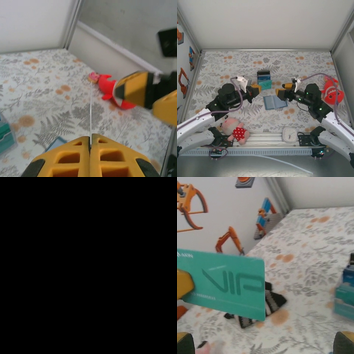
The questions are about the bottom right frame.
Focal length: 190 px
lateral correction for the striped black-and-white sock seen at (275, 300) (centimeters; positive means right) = +3.1
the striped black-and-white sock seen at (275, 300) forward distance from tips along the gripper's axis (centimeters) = 32.9
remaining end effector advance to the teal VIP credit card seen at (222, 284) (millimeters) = 65
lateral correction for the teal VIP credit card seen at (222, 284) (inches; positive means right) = -1.3
